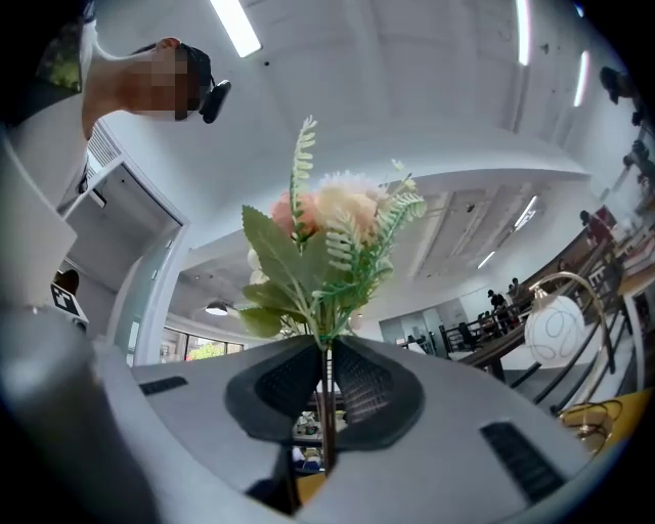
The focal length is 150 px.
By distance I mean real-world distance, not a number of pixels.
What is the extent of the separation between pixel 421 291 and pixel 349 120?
5581 millimetres

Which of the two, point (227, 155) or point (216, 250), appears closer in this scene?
point (216, 250)

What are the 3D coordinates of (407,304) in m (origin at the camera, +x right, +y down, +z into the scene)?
(2.866, 1.547, 5.047)

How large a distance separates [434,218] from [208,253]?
4.488 metres

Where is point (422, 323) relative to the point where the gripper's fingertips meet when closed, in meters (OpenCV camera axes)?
(3.269, 2.113, 4.521)

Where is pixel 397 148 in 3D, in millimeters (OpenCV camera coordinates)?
(714, -1148, 1290)

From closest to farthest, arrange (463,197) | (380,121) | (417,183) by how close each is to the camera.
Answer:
(417,183) → (380,121) → (463,197)

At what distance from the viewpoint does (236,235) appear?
1.234 meters

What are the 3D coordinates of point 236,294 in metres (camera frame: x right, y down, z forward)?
(-2.811, 1.023, 4.328)

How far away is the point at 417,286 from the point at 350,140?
530.5 cm

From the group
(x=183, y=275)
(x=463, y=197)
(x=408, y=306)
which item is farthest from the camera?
(x=408, y=306)

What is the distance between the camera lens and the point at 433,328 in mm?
4434

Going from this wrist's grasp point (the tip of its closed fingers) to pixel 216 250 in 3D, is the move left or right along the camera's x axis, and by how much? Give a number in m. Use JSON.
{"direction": "left", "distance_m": 1.094}

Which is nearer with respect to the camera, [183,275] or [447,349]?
[183,275]

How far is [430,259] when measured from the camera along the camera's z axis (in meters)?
4.601

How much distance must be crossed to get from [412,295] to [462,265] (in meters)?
2.464

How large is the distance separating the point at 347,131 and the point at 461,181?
1.547 m

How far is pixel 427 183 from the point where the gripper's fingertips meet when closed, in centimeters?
135.4

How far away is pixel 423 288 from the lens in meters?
5.152

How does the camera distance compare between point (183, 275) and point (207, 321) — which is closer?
point (183, 275)

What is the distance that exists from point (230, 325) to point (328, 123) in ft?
19.906

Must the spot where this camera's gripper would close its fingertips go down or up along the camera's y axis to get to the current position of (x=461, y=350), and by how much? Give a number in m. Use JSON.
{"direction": "down", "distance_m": 2.927}

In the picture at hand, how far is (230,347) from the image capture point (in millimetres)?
4666

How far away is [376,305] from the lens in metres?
5.411

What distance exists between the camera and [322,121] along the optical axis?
5.211 feet

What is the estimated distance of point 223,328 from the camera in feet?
14.457

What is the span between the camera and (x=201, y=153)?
1.532 meters
